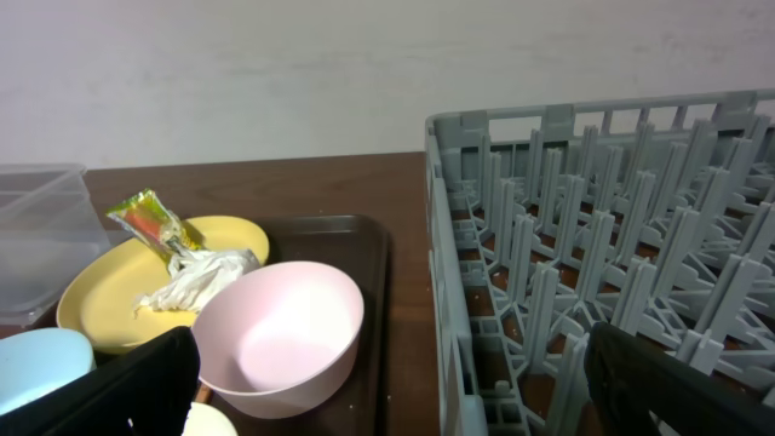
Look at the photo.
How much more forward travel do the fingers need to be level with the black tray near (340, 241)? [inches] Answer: Approx. 11.7 in
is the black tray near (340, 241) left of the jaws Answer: Yep
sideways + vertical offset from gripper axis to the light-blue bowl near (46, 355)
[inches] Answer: Left: 9.4 in / down: 5.2 in
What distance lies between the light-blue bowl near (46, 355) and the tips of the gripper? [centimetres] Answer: Approx. 30.4 cm
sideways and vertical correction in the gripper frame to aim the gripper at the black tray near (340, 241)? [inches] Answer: Left: 1.9 in / down: 5.0 in
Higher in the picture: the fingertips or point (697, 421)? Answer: The fingertips
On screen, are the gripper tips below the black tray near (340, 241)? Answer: Yep
